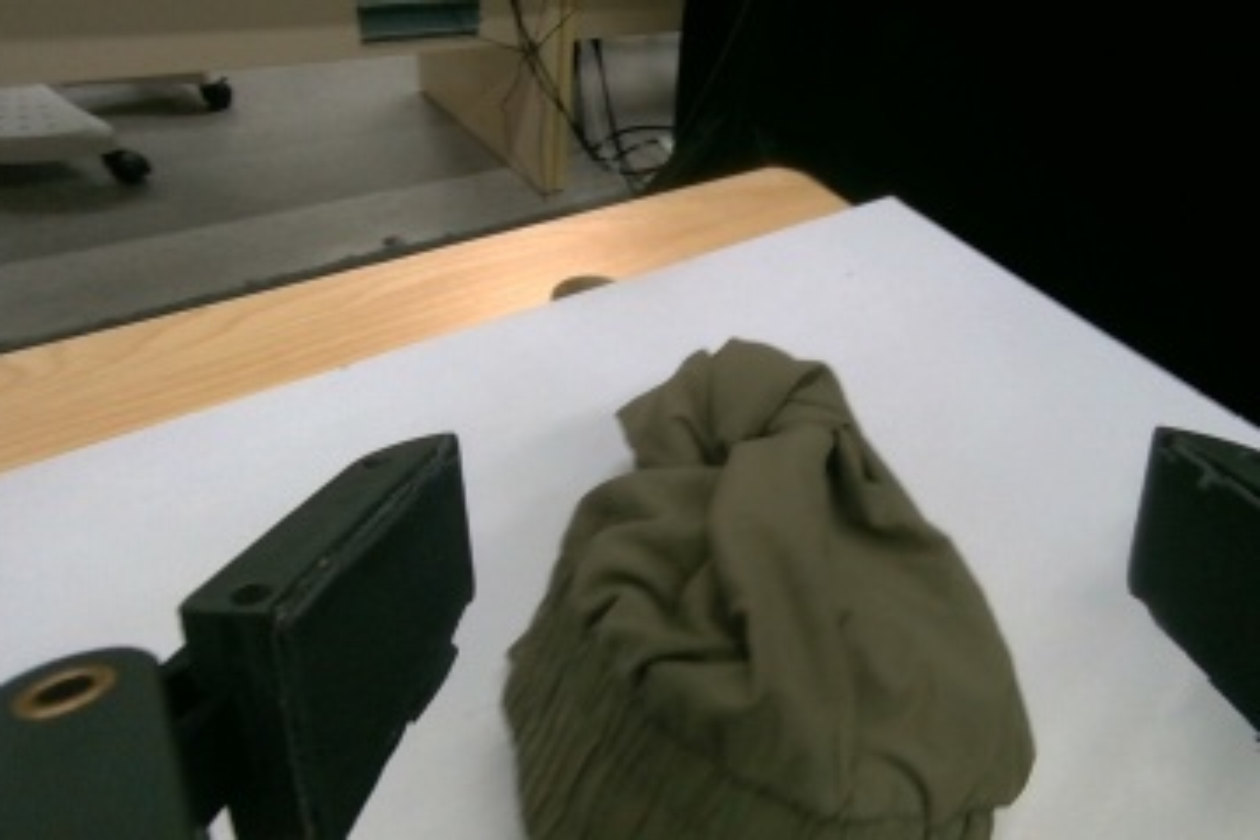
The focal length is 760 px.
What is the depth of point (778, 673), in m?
0.141
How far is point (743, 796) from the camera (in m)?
0.139
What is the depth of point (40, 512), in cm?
26.2
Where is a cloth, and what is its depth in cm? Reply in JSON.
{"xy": [764, 614], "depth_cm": 14.9}
